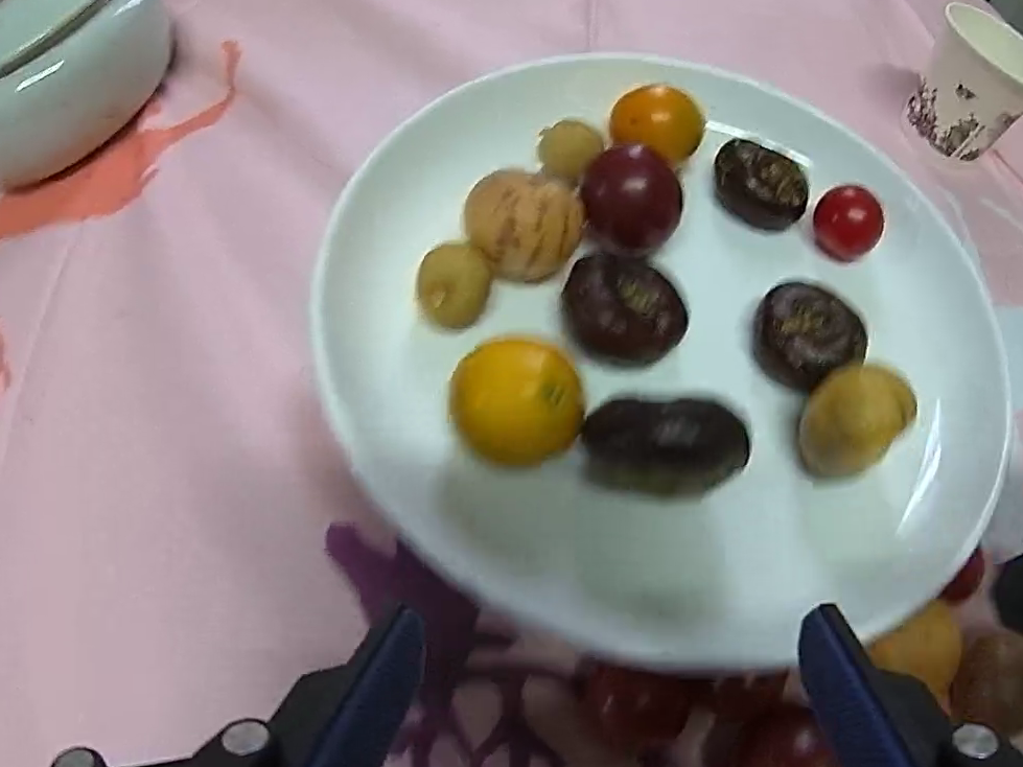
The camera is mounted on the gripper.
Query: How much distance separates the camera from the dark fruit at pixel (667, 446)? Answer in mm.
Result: The dark fruit at pixel (667, 446) sits about 179 mm away.
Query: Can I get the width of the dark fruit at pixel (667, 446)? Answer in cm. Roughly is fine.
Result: Probably around 3 cm.
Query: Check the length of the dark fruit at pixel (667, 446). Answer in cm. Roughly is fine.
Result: I'd say 5 cm.
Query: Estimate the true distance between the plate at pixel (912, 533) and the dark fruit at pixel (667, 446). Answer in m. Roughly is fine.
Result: I'd say 0.10 m.
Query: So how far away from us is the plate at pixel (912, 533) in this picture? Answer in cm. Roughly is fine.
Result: I'd estimate 20 cm.
